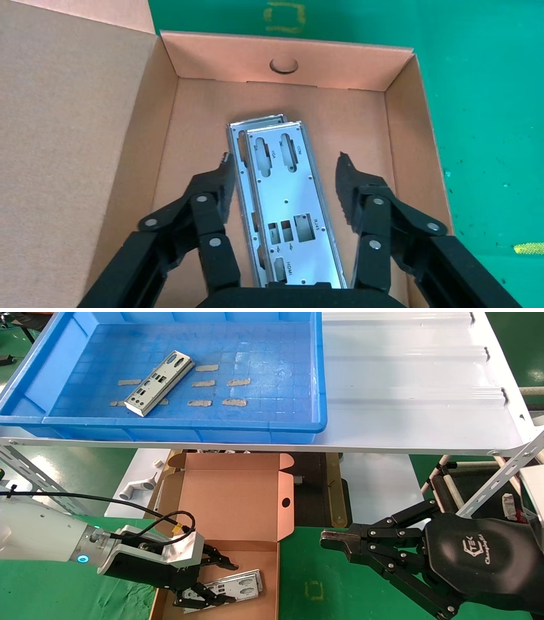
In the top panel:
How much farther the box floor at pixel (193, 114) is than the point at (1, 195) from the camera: 90 mm.
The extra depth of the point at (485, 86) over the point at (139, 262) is 196 mm.
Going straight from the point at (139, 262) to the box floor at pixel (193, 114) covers 198 mm.
